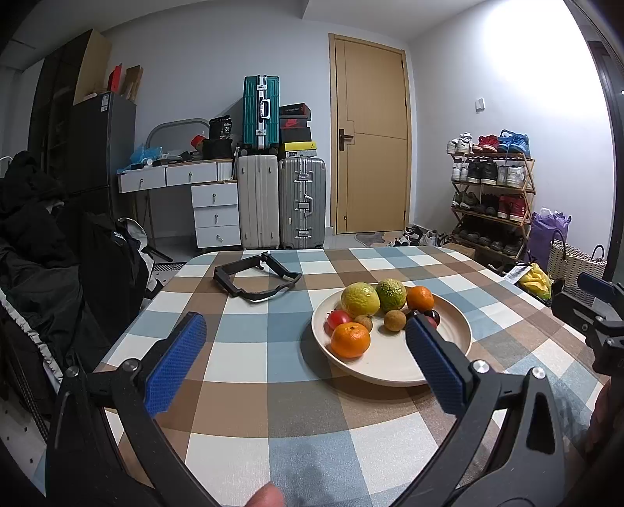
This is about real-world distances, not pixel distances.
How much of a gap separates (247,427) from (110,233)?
0.743 m

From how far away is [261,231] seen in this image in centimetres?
178.2

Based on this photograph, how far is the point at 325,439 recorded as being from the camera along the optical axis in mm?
143

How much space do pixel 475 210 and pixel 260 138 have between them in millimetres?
1665

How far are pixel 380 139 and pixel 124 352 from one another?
261.6cm

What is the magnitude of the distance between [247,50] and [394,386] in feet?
8.543

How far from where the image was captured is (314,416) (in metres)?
0.167

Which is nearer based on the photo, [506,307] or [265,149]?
[506,307]

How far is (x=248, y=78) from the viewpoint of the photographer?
1459mm

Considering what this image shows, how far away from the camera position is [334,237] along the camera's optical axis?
7.849ft

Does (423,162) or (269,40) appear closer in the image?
(269,40)

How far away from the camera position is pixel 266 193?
5.581 ft

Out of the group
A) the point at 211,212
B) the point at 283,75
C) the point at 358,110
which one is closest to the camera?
the point at 211,212

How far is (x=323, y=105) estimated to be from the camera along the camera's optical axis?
2052mm

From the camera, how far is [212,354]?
0.781 feet

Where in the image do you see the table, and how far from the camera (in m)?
[249,351], 0.250 m

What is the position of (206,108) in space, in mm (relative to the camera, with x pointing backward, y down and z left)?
(-1813, -1249, 905)

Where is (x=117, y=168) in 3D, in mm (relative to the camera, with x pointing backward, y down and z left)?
(-1447, -627, 1531)

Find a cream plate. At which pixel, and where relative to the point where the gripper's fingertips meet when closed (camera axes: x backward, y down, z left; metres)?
(397, 358), offset (-0.097, 0.090, -0.102)
